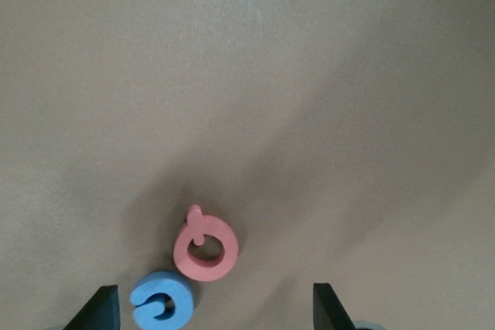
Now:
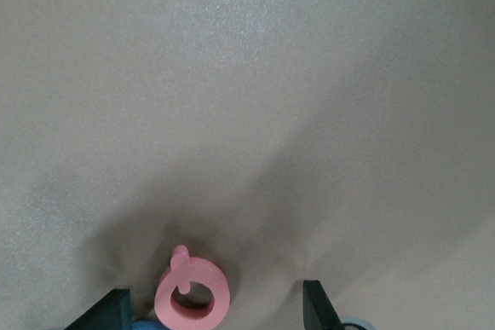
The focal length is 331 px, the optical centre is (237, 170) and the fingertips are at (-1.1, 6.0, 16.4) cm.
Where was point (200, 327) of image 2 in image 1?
[213, 274]
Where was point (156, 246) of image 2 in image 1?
[173, 205]
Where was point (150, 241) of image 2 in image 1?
[168, 203]
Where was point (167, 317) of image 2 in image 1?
[184, 265]
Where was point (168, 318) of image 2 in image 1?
[185, 266]
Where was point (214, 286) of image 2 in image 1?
[224, 239]
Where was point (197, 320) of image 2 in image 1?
[209, 268]
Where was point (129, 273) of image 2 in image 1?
[150, 231]
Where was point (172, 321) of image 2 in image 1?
[188, 269]
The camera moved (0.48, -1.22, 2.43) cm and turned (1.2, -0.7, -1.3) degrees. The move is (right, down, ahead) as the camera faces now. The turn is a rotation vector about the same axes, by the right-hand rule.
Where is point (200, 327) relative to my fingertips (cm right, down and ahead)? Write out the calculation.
Same point in image 1: (213, 274)
Lens distortion: small
Without the rotation = (213, 274) rotated by (-1.2, 0.7, 1.3) degrees = (214, 281)
Parallax in y = 281 - 327 = -46 px
Pixels from centre = 281 - 170 = 111 px
Depth = (focal length * move down - pixels from centre * move ahead) / parallax = (331 * (-1.22) - 111 * 2.43) / (-46) = (-403.82 - 269.73) / (-46) = -673.55 / (-46) = 14.6 cm
Right of the camera = (x - centre x) * depth / focal length = (200 - 237) * 14.6 / 331 = -1.6 cm
Down from the camera = (y - centre y) * depth / focal length = (327 - 170) * 14.6 / 331 = 6.9 cm
From the fingertips = (right, down, depth) - fingertips = (-1.6, 6.9, 14.6) - (-1.1, 6.0, 16.4) = (-0.5, 0.9, -1.8) cm
Between the fingers? yes
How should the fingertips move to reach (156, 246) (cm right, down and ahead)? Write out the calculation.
Same point in image 1: (173, 205)
Lens distortion: small
Without the rotation = (173, 205) rotated by (-1.2, 0.7, 1.3) degrees = (176, 211)
Parallax in y = 211 - 246 = -35 px
Pixels from centre = 211 - 170 = 41 px
Depth = (focal length * move down - pixels from centre * move ahead) / parallax = (331 * (-1.22) - 41 * 2.43) / (-35) = (-403.82 - 99.63) / (-35) = -503.45 / (-35) = 14.4 cm
Right of the camera = (x - centre x) * depth / focal length = (156 - 237) * 14.4 / 331 = -3.5 cm
Down from the camera = (y - centre y) * depth / focal length = (246 - 170) * 14.4 / 331 = 3.3 cm
From the fingertips = (right, down, depth) - fingertips = (-3.5, 3.3, 14.4) - (-1.1, 6.0, 16.4) = (-2.4, -2.7, -2.0) cm
Between the fingers? no
